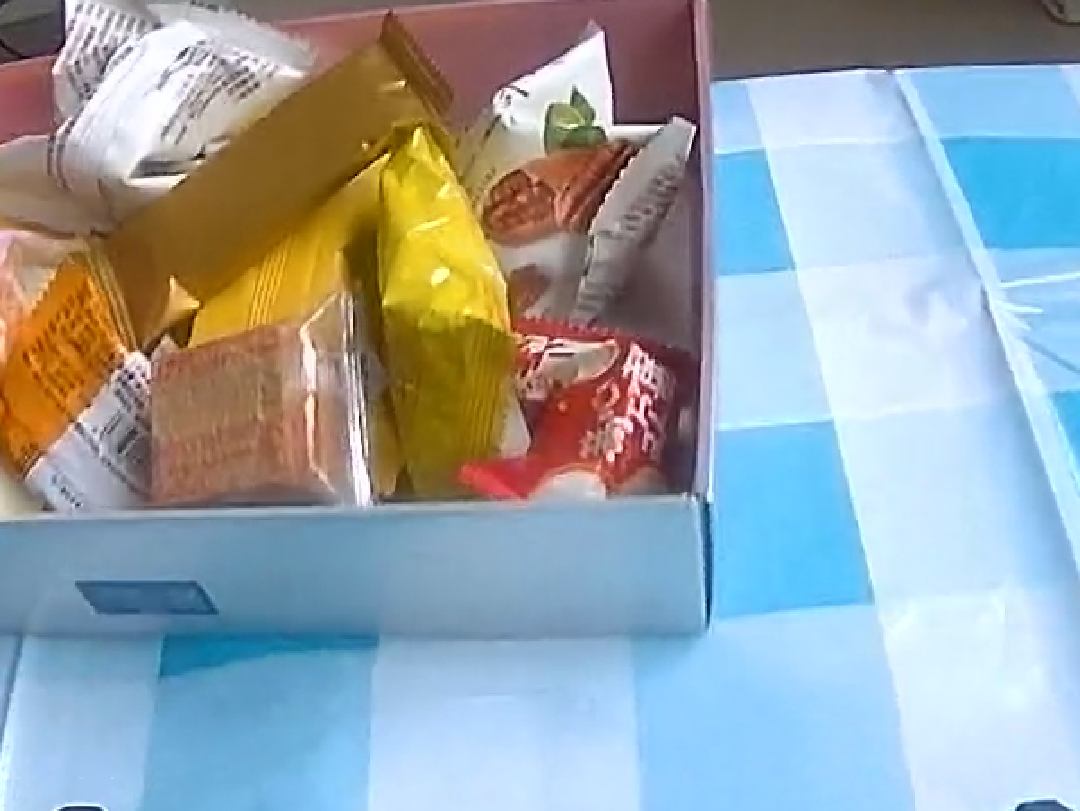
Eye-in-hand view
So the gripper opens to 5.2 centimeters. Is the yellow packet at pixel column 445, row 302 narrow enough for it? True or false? true
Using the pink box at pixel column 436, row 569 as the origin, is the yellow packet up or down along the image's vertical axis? up
